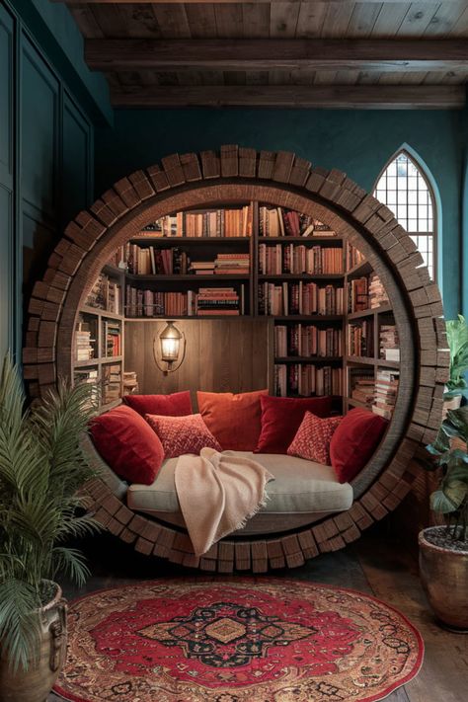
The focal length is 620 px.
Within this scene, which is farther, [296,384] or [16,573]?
[296,384]

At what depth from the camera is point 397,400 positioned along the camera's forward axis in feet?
11.3

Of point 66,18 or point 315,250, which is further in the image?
point 315,250

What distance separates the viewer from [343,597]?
3137 mm

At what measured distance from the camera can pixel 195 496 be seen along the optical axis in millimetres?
3334

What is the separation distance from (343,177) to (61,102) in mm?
1873

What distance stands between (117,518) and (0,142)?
2.02m

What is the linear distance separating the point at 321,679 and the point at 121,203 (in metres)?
2.54

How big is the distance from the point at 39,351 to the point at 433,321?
2166 mm

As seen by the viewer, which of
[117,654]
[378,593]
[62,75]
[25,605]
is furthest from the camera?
[62,75]

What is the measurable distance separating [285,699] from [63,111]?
3561 mm

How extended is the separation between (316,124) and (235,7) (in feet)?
4.26

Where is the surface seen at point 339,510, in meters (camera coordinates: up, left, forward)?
(-0.89, -0.58, 3.42)

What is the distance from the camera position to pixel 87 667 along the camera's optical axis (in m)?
2.42

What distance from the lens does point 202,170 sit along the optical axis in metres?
3.49

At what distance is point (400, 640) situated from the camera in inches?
105

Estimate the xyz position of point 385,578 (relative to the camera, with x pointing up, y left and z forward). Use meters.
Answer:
(-1.26, -0.84, 3.42)

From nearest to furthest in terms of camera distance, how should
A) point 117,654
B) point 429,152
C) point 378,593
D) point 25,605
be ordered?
point 25,605 < point 117,654 < point 378,593 < point 429,152

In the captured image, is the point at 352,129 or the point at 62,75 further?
the point at 352,129

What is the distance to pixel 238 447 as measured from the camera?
14.5 ft

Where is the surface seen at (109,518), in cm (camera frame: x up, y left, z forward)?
(-91, 68, 334)

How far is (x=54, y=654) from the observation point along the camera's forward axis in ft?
7.04

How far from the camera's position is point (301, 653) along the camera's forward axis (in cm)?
253
